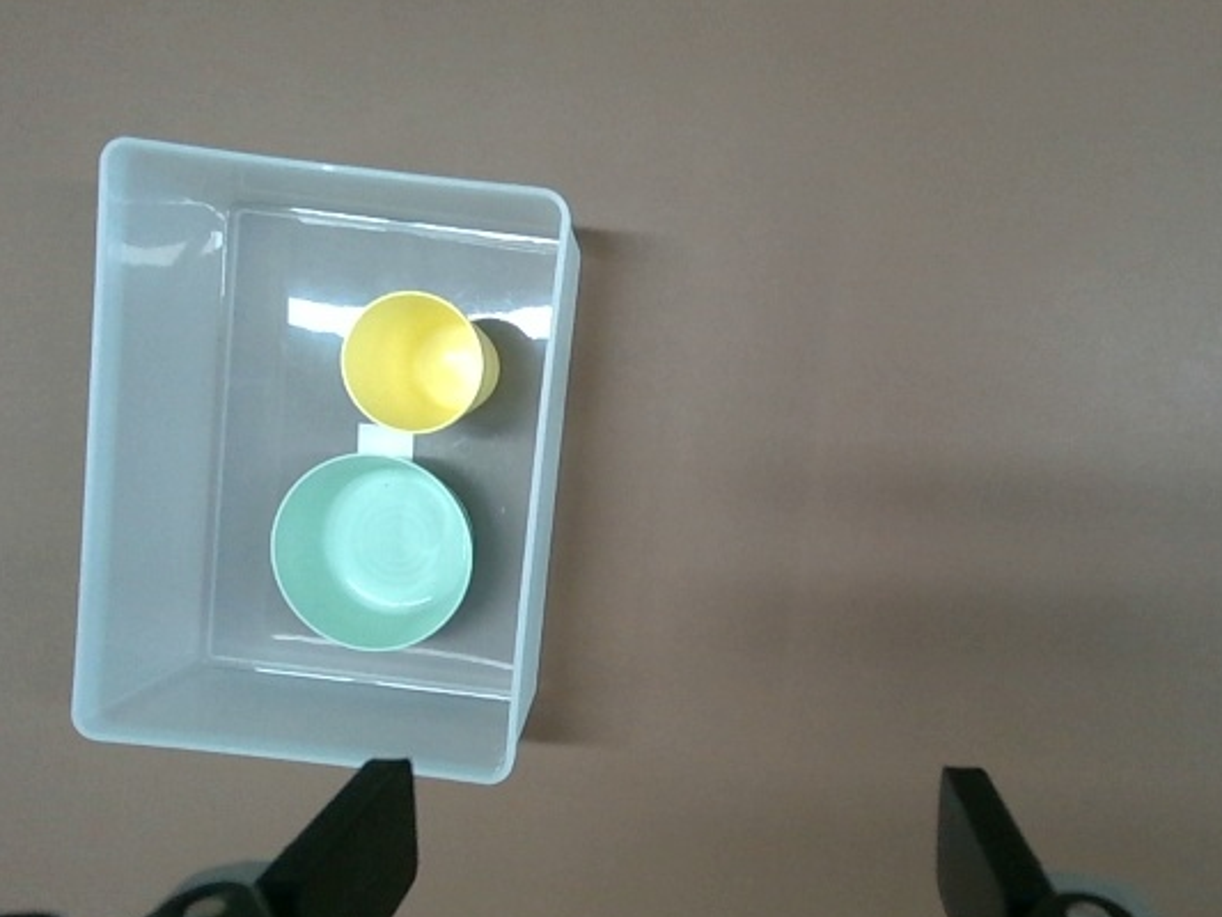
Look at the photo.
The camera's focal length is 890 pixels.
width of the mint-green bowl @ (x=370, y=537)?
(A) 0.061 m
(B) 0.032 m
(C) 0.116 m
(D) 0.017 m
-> C
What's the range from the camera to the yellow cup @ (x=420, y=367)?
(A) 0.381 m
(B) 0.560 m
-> B
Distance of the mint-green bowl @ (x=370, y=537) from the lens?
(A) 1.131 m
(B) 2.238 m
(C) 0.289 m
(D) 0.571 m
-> D
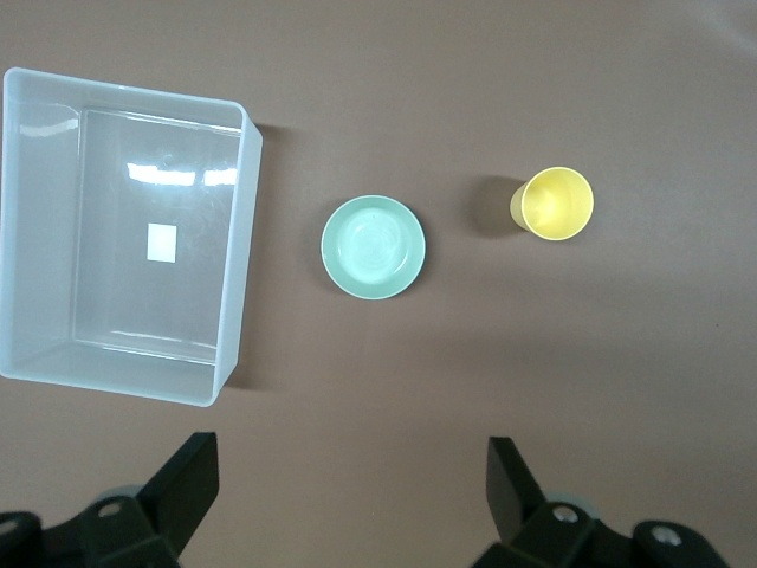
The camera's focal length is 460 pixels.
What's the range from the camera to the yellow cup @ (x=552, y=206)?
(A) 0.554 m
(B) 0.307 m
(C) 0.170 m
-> A
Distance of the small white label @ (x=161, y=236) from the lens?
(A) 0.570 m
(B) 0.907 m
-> A
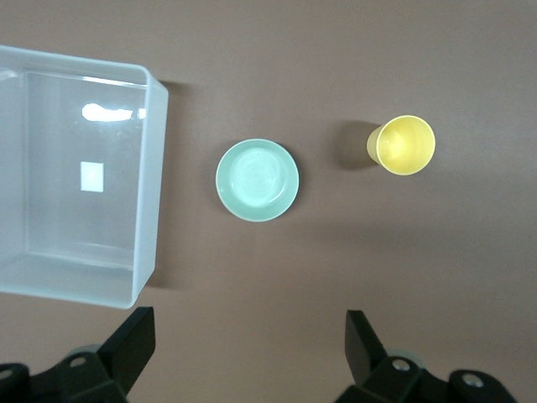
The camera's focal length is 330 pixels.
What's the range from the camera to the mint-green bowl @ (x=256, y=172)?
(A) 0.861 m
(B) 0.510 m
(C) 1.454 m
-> B
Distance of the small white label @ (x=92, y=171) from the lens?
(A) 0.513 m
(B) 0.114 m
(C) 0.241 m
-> A
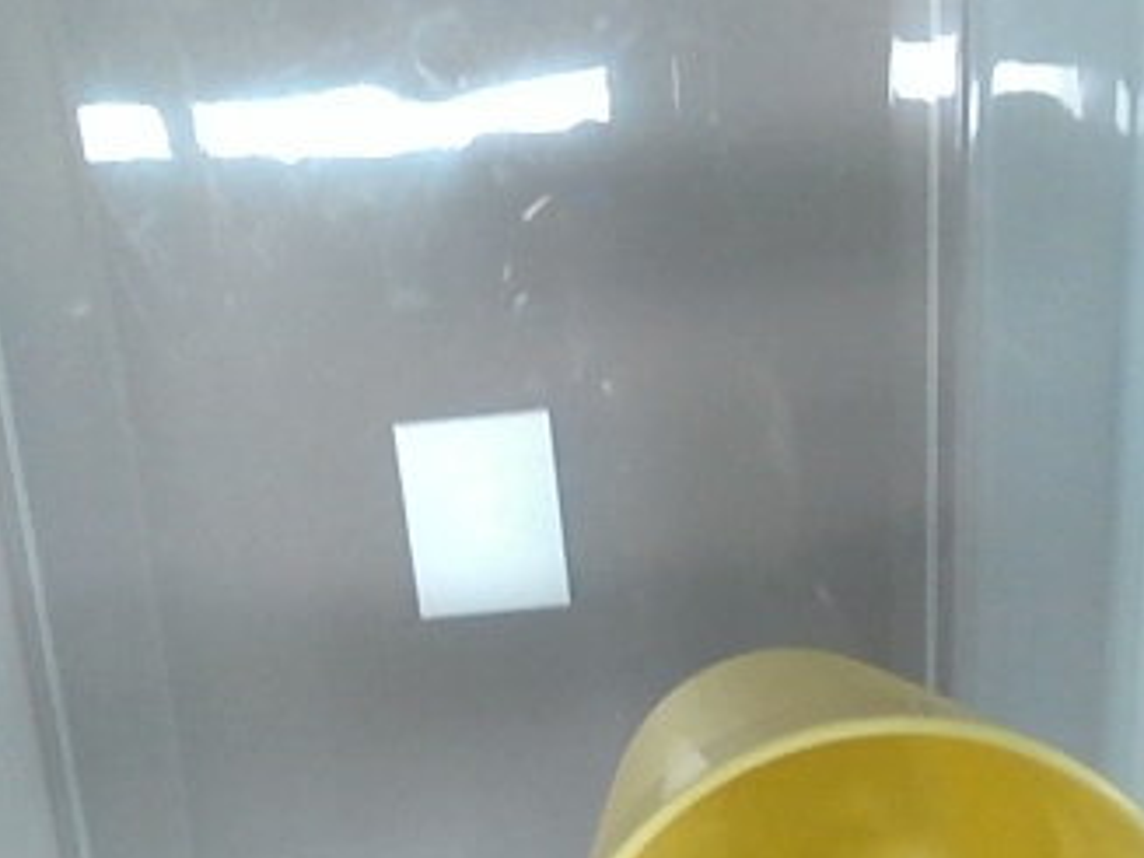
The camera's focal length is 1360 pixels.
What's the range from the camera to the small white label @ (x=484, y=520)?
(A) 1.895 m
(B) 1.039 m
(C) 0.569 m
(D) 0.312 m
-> D
